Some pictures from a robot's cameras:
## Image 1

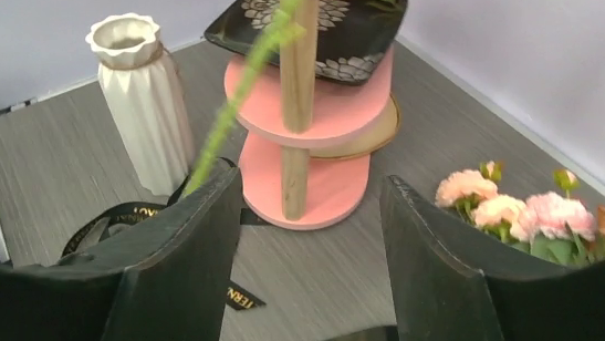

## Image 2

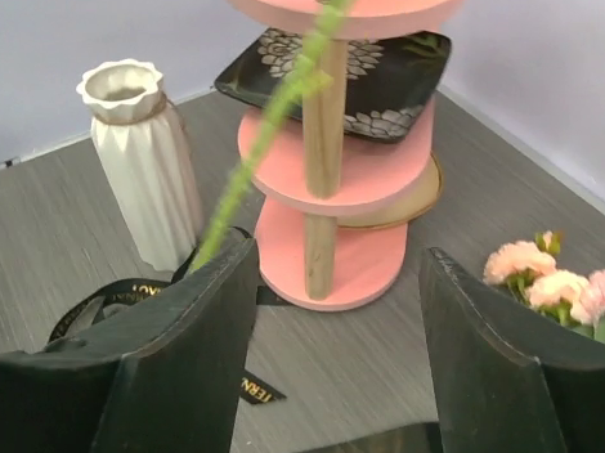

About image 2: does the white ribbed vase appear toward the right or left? Left
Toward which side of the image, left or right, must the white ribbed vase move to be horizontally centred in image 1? Right
